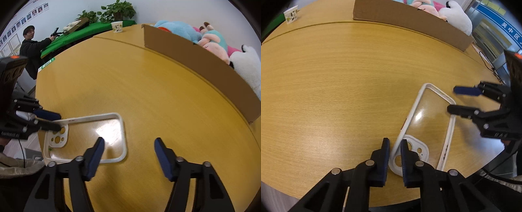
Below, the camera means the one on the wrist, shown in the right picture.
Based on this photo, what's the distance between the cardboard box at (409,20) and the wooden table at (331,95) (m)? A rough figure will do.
about 0.32 m
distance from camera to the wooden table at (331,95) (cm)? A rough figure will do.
about 15 cm
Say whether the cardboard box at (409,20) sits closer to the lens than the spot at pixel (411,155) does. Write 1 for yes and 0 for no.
0
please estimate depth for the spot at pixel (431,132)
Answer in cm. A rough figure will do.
about 17 cm
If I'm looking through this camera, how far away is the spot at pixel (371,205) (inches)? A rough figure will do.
about 4 in
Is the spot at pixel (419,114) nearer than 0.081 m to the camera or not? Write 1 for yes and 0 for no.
0
